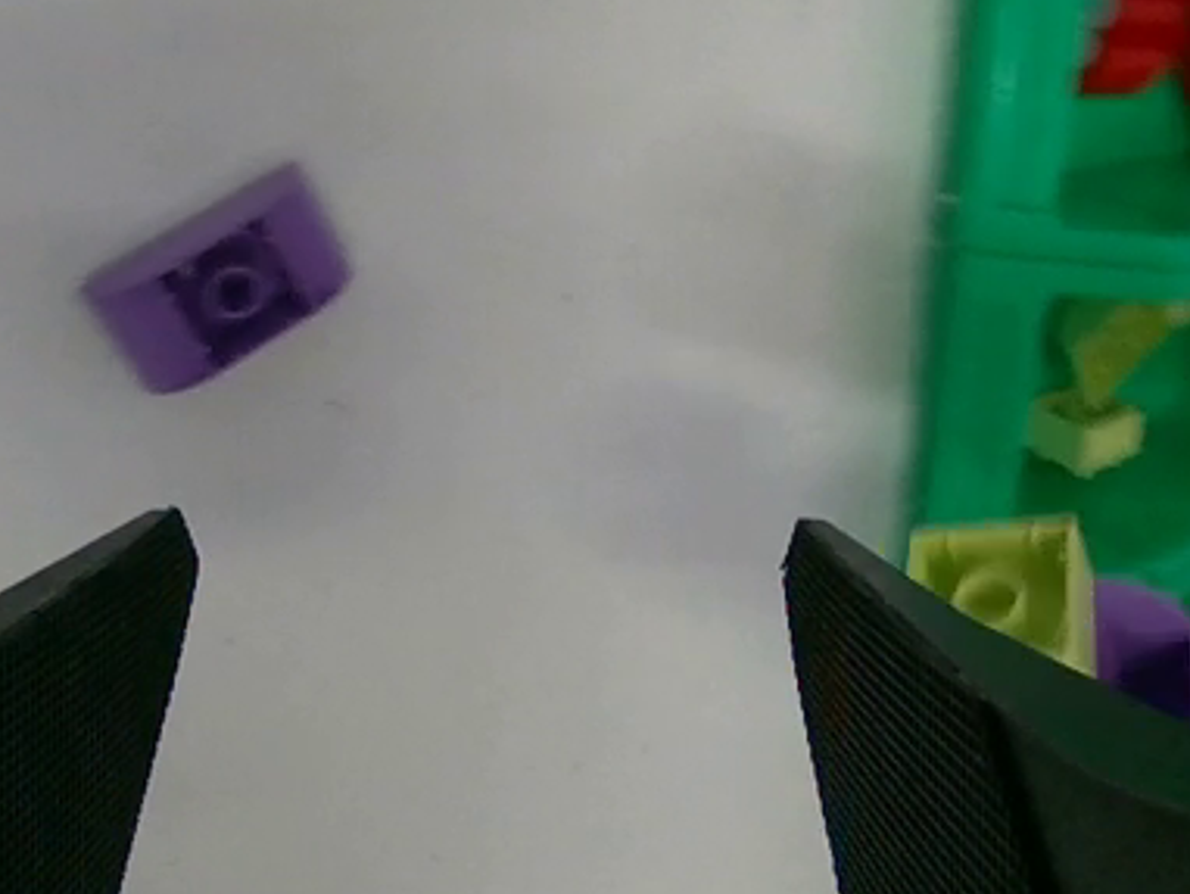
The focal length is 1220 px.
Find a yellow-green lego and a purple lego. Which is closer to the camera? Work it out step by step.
Yellow-green lego: at (1010, 584), depth: about 23.1 cm
Purple lego: at (207, 294), depth: about 29.6 cm
Compare the depths: 23.1 < 29.6
Closer to the camera: yellow-green lego
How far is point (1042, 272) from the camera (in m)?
0.40
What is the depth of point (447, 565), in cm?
38.3
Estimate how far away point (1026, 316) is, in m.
0.41
